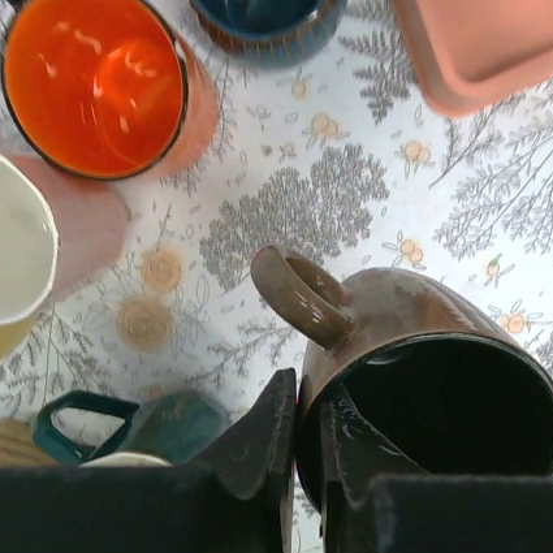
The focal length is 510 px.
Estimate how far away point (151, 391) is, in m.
0.365
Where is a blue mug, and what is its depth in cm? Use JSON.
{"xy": [305, 31], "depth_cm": 24.8}
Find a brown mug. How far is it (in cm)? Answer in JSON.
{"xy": [430, 370], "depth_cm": 17.9}
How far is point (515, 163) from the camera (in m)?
0.316
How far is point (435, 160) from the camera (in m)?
0.318
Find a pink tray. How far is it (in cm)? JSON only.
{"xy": [478, 51], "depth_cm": 28.6}
